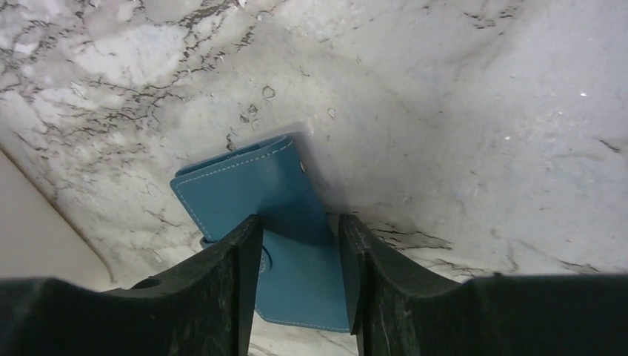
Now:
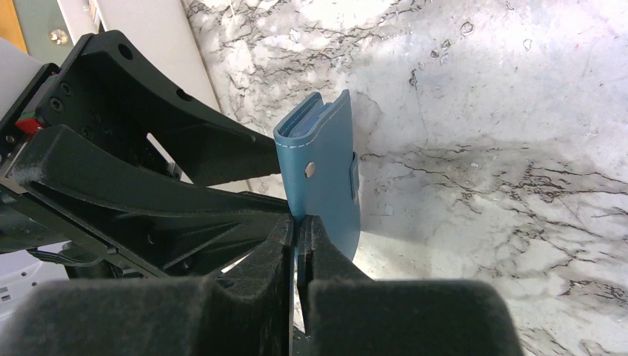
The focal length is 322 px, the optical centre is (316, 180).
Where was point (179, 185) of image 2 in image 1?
moved
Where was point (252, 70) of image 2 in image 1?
[44, 128]
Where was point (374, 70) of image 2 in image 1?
[186, 133]
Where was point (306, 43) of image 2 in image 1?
[97, 100]
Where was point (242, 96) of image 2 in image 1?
[45, 158]
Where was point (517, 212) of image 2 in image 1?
hidden
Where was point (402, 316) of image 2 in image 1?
on the gripper
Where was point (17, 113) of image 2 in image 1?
moved
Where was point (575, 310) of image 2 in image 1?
hidden
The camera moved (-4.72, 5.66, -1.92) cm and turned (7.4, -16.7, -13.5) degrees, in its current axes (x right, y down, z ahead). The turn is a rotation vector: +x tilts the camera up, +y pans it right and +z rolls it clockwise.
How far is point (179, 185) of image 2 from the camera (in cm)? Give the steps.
Match in image 1: it moved, so can't triangulate
Depth by eye ≈ 13.7 cm
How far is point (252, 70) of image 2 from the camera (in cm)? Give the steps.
Match in image 1: (44, 128)
Lens distortion: small
Corrected for the turn = (44, 128) rotated by (-7.4, 16.7, 13.5) degrees = (190, 134)
Disparity in y = 134 - 70 = 64 px
Pixels from centre = 134 - 180 = -46 px
Depth = (focal length * move down - pixels from centre * move ahead) / disparity = (322 * 5.66 - (-46) * (-1.92)) / 64 = (1822.52 - 88.32) / 64 = 1734.2 / 64 = 27.1 cm
